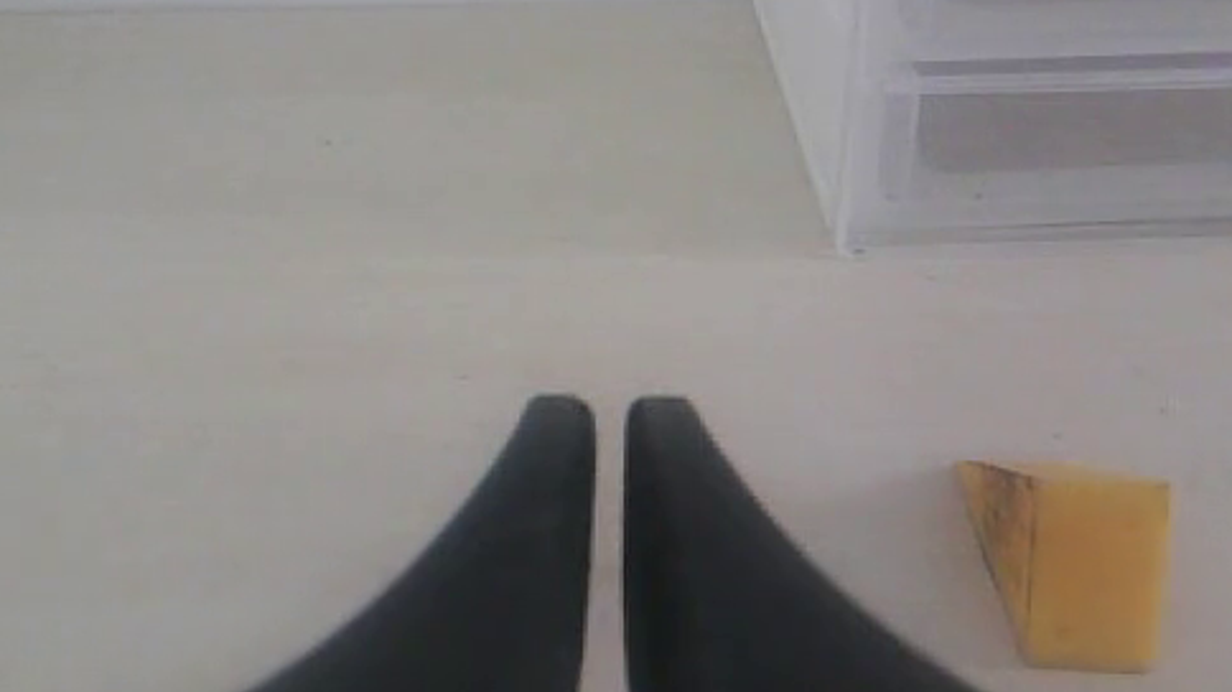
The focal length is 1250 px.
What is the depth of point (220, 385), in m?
0.42
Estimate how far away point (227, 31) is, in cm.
65.2
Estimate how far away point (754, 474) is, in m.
0.38
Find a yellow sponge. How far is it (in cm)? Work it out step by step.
Pixel: (1075, 560)
Edges: (1057, 668), (1065, 467)
Apparent size = sqrt((1065 - 1057)^2 + (668 - 467)^2) = 201 px
True size ≈ 5.2 cm
Depth = focal length * true size / apparent size = 1250 * 5.2 / 201 = 32.3 cm
